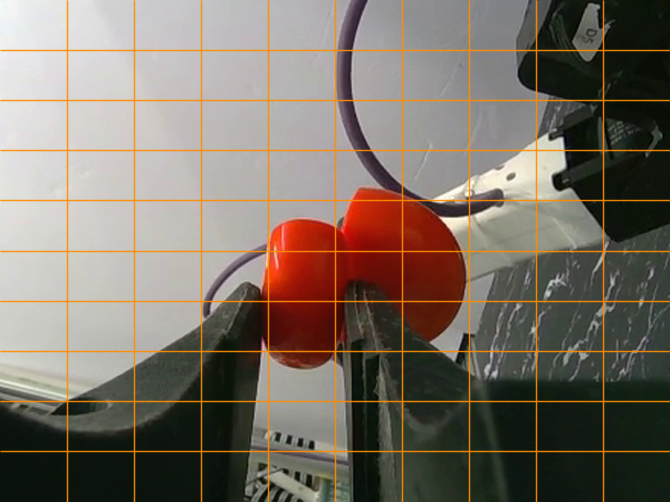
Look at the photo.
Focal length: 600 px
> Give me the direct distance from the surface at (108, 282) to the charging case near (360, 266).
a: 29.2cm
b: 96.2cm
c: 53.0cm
b
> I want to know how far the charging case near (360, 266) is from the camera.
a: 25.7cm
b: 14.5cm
b
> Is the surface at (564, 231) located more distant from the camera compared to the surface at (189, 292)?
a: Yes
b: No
b
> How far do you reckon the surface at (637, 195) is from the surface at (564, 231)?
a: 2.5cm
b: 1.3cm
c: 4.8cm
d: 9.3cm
c
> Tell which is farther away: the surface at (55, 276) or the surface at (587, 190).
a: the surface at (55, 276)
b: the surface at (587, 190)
a
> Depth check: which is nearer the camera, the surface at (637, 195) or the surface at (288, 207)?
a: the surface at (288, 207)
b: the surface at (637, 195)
b
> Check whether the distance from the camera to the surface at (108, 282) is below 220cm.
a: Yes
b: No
a
